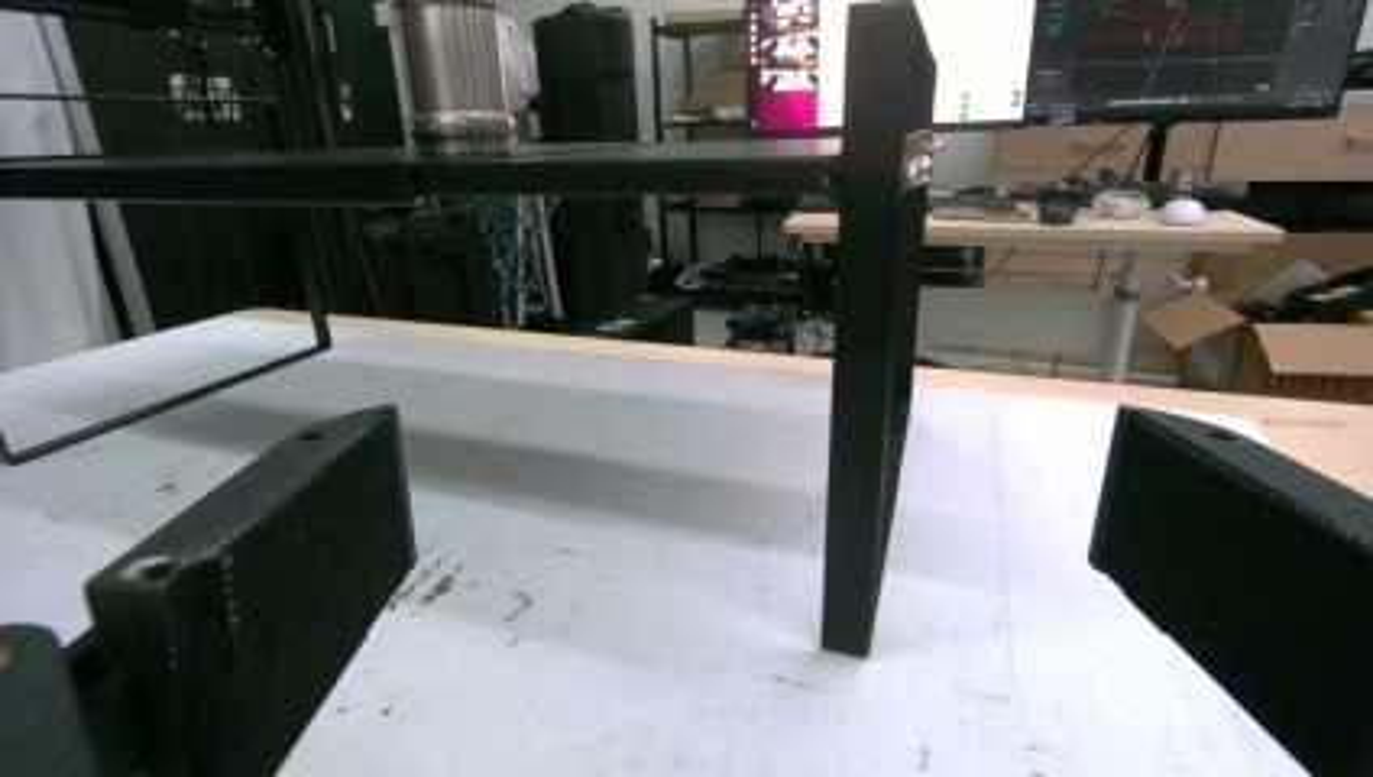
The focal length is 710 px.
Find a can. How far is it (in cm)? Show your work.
Pixel: (454, 72)
Edge pixels: (410, 80), (504, 70)
Span in the image = √((504 − 410)² + (80 − 70)²) = 95 px
Actual span ≈ 3.6 cm
Distance from the camera = focal length × actual span / span in the image = 710 × 3.6 / 95 = 26.9 cm
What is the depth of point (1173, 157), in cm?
201.2
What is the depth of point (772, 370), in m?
0.462
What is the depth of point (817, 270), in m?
2.355
